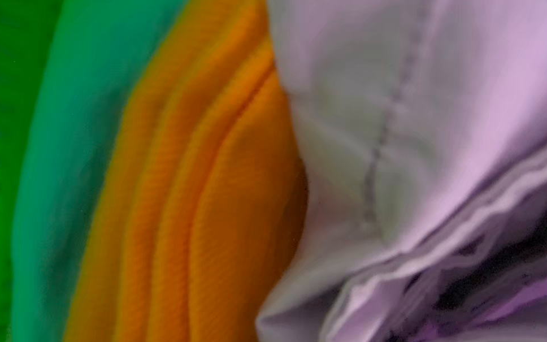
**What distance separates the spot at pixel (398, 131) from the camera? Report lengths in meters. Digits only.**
0.053

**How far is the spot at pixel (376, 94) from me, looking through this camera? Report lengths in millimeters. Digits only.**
53

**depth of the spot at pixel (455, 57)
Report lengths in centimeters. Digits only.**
4.7

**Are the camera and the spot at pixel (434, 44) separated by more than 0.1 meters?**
No.

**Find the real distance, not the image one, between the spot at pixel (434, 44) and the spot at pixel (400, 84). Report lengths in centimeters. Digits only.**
0.6

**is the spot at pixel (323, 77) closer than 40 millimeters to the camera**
No.

